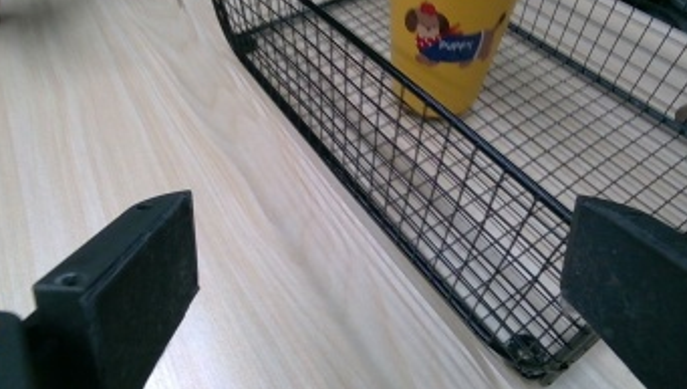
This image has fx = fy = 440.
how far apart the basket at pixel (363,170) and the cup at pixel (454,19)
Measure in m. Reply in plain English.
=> That's roughly 0.099 meters.
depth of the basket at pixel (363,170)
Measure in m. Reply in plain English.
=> Its depth is about 0.270 meters.
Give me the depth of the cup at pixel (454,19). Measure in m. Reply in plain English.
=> It's 0.225 meters away.
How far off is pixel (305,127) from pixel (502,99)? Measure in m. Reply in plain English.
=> Roughly 0.140 meters in a straight line.
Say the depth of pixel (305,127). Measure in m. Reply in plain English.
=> I'd estimate 0.290 meters.
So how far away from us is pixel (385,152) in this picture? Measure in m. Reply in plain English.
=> Approximately 0.279 meters.
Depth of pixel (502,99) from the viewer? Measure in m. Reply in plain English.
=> Roughly 0.307 meters.
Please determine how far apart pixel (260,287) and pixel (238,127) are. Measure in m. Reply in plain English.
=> Around 0.121 meters.
